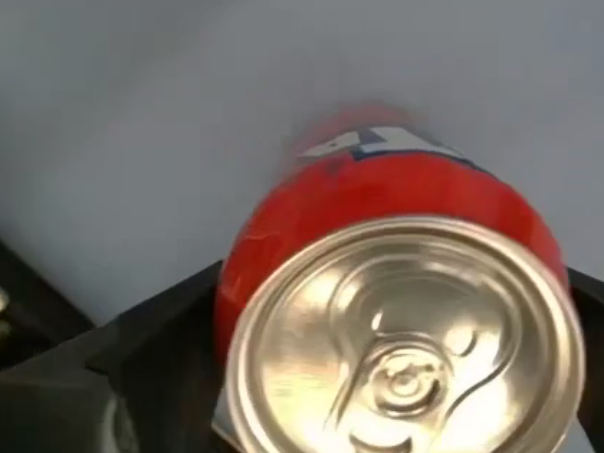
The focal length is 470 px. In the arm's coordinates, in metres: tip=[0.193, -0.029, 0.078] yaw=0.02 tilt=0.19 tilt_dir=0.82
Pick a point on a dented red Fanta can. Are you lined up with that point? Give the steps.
Dented red Fanta can: pixel (400, 344)
Where the gripper would land: (385, 284)
Error right in the picture: about -0.005 m, after correcting for the viewing angle (in raw pixels, the point is right of the landing spot)
Error up in the picture: about 0.004 m
Picture right, in the arm's axes = (cos(yaw), sin(yaw)) = (cos(0.02), sin(0.02)) = (1.000, 0.020)
Picture up, in the arm's axes = (-sin(yaw), cos(yaw)) = (-0.020, 1.000)
Move = error right * picture right + error up * picture up = -0.005 * (1.000, 0.020) + 0.004 * (-0.020, 1.000) = (-0.005, 0.004) m
New position = tip + move = (0.193, -0.029) + (-0.005, 0.004) = (0.188, -0.025) m
Distance to move = sqrt((-0.005)^2 + 0.004^2) = 0.006 m
Lined up (within 0.02 m)? 0.006 < 0.02, so yes
